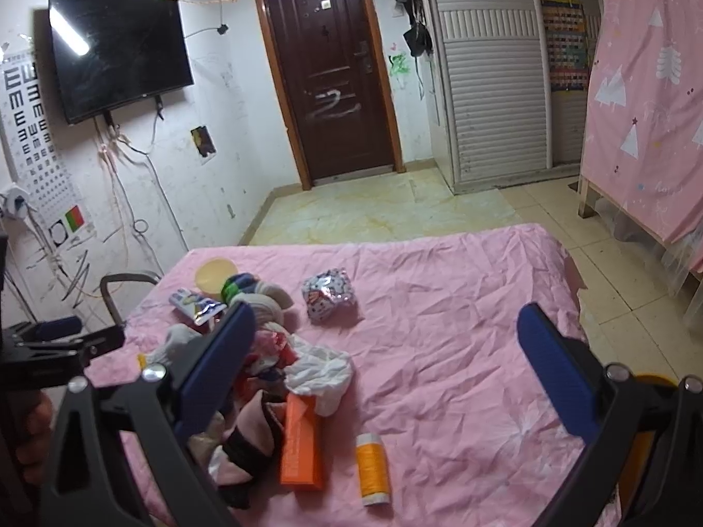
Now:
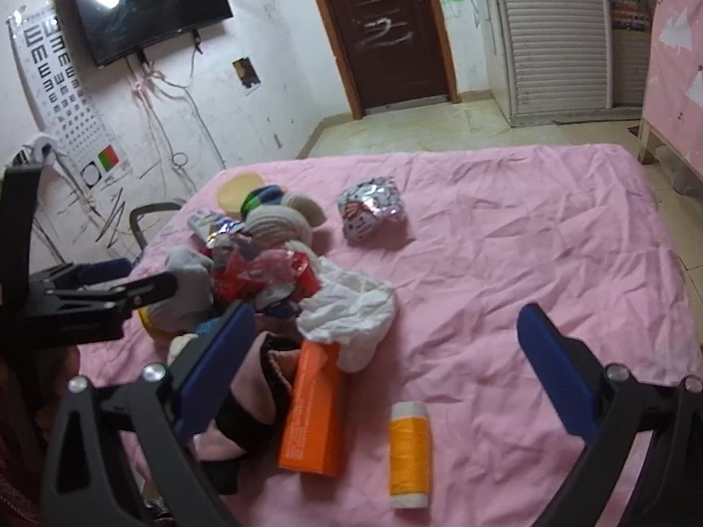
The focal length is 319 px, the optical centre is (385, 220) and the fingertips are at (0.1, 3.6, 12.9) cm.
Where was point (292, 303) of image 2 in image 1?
[278, 369]
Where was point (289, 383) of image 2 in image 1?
[282, 425]
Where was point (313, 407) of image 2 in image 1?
[301, 441]
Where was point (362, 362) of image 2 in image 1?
[332, 409]
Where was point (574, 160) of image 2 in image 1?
[491, 246]
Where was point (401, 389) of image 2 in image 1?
[361, 426]
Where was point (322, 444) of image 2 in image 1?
[310, 465]
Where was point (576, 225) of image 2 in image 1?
[489, 301]
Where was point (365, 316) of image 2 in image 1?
[331, 376]
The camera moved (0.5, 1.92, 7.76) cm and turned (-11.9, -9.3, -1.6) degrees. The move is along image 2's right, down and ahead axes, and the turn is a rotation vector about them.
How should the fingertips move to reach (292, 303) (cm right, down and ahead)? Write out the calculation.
In image 1: (278, 369)
Lens distortion: too large to triangulate
Depth ≈ 17.7 cm
Right of the camera ≈ -5.5 cm
Down from the camera ≈ 4.9 cm
From the fingertips = (right, down, depth) − fingertips = (-5.5, 4.9, 17.7) − (0.1, 3.6, 12.9) = (-5.6, 1.3, 4.8) cm
Between the fingers? no
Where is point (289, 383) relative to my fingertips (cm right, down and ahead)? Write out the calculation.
In image 1: (282, 425)
Lens distortion: too large to triangulate
Depth ≈ 14.9 cm
Right of the camera ≈ -5.2 cm
Down from the camera ≈ 8.7 cm
From the fingertips = (right, down, depth) − fingertips = (-5.2, 8.7, 14.9) − (0.1, 3.6, 12.9) = (-5.3, 5.1, 2.0) cm
Between the fingers? no
